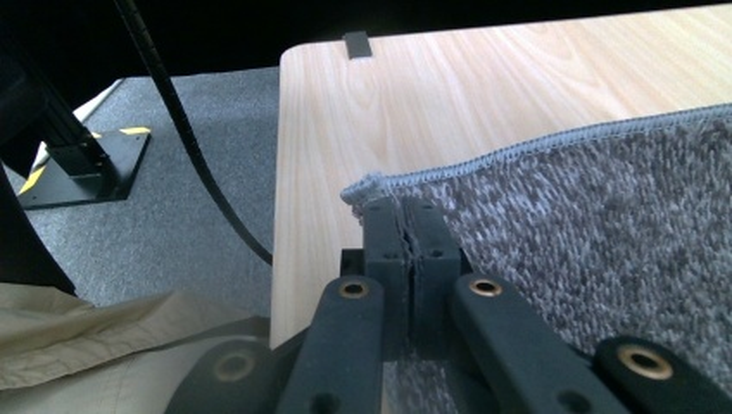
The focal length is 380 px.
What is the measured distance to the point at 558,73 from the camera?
0.312m

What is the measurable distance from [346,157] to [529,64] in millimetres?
190

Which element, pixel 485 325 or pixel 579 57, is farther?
pixel 579 57

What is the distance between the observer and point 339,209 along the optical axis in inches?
8.84

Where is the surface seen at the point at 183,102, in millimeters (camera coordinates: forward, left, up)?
(1471, 715, 410)

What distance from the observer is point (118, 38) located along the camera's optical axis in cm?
121.8

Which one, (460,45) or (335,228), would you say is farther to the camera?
(460,45)

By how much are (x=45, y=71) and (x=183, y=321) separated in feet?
3.906

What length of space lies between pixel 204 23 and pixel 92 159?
1.840 feet

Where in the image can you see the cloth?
[586, 207]

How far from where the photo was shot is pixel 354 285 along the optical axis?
7.3 cm

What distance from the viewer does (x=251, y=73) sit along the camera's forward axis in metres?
1.589

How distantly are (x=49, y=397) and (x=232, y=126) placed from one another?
1248 mm

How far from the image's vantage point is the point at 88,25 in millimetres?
1181

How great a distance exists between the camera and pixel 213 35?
122.2cm

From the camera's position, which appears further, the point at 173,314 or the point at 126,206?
the point at 126,206

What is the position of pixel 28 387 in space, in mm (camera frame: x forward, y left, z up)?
(222, 200, -108)

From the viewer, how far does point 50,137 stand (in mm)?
1082
